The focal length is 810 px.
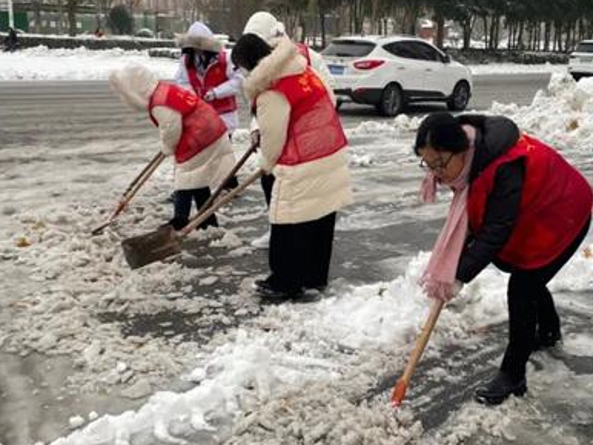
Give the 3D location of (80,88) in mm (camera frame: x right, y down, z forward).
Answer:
(-4996, -3135, 18991)

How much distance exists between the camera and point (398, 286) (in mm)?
4732

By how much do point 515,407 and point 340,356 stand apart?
858 mm

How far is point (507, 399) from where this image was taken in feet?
11.2

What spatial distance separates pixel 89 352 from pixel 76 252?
1.68m

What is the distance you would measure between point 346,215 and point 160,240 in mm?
2207

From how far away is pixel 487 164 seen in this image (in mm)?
3111

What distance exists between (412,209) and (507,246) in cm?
378

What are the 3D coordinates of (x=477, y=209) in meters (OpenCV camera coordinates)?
(0.73, -0.05, 3.20)

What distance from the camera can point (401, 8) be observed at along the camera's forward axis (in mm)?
35718

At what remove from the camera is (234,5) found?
134ft

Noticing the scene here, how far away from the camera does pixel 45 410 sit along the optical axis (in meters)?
3.38

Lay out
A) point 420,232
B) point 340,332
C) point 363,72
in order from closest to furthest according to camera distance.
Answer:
point 340,332 < point 420,232 < point 363,72

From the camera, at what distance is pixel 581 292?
4844mm

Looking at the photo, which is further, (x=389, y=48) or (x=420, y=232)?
(x=389, y=48)

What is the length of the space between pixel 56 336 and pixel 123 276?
0.92 meters

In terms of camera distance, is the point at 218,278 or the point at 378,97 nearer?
the point at 218,278

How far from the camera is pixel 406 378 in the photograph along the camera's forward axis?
3.30 m

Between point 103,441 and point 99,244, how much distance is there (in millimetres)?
2700

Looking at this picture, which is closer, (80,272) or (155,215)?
(80,272)

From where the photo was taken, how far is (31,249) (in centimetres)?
555

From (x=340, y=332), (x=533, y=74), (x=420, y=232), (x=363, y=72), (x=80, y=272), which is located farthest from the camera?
(x=533, y=74)

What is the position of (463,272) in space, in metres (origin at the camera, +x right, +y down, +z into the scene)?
(0.67, 0.20, 3.20)
